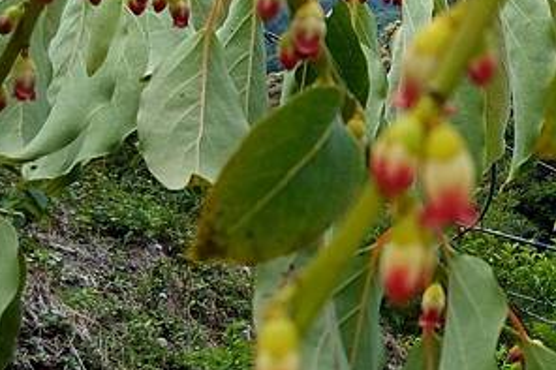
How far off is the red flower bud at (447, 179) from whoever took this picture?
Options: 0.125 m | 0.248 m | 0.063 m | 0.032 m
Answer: 0.248 m
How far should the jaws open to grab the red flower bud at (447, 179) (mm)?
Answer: 7 mm
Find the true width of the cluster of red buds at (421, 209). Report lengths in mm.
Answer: 13 mm
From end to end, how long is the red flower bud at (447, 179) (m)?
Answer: 0.013 m
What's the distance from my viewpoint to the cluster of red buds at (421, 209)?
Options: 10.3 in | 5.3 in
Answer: 10.3 in
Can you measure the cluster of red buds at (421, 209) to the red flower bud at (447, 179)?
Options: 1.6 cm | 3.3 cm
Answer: 1.6 cm
